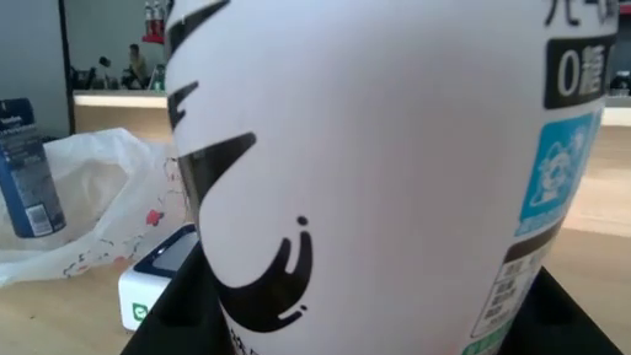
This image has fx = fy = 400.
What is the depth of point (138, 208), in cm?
50.6
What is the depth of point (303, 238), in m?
0.061
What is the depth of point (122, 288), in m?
0.355
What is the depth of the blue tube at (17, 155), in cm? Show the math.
Actual size ≈ 16.8 cm
Endpoints: (0, 101), (44, 235)
Apparent size = √((44 - 0)² + (235 - 101)²) = 141 px
Depth = focal length · actual size / apparent size = 400 · 16.8 / 141 = 47.7 cm
